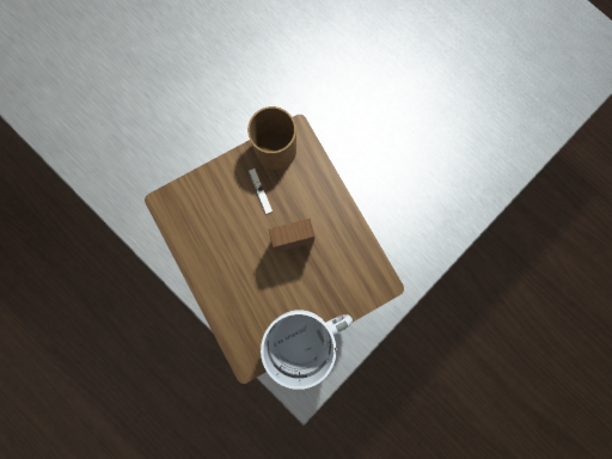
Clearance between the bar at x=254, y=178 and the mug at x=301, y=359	0.126m
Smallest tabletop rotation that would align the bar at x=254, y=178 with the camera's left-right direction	67°
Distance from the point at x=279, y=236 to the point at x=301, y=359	0.162m
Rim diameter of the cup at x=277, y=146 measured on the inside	0.050m
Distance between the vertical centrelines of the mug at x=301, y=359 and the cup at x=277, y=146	0.240m
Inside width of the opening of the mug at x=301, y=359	0.071m
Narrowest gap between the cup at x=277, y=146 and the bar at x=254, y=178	0.011m
